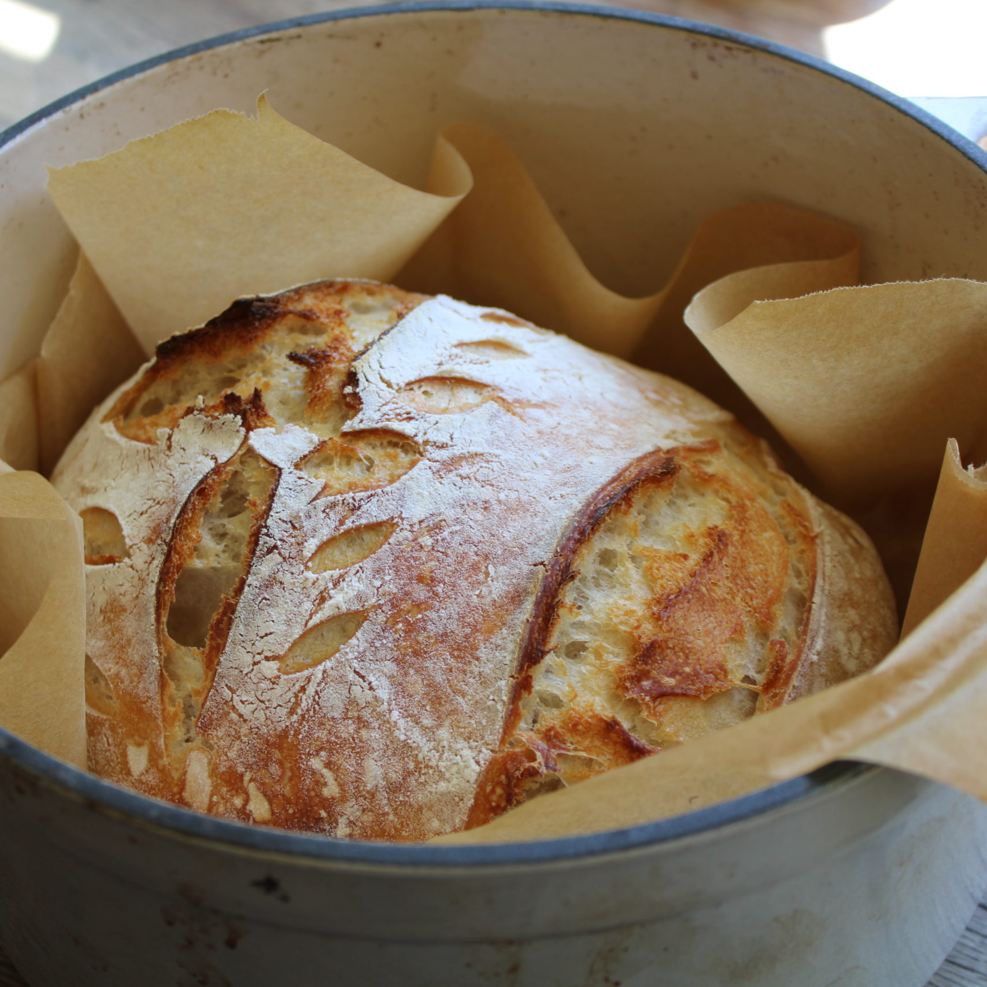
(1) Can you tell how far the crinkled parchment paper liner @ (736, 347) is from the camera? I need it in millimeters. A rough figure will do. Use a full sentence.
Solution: From where the picture was taken, the crinkled parchment paper liner @ (736, 347) is about 349 millimeters away.
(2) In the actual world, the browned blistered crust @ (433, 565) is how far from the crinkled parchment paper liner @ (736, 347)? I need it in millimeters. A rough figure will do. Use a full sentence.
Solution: The direct distance between the browned blistered crust @ (433, 565) and the crinkled parchment paper liner @ (736, 347) works out to 81 millimeters.
